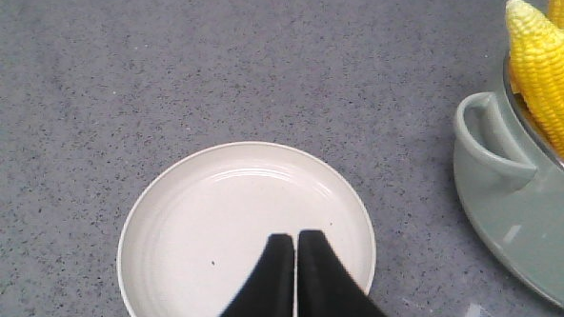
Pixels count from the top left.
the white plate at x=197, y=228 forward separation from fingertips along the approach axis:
9.5 in
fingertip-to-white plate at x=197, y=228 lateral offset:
left: 3.1 in
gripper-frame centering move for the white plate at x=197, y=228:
left: 3.1 in; down: 5.5 in
